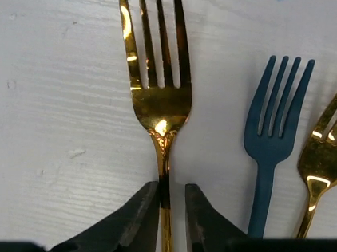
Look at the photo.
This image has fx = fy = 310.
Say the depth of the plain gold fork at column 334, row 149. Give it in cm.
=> 13.5 cm
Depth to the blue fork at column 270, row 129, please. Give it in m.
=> 0.136 m
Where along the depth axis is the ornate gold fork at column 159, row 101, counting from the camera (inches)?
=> 5.5 in
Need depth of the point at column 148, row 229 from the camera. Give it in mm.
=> 116 mm
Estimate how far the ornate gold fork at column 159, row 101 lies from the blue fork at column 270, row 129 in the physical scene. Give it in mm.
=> 51 mm
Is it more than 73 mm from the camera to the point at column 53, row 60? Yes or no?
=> Yes
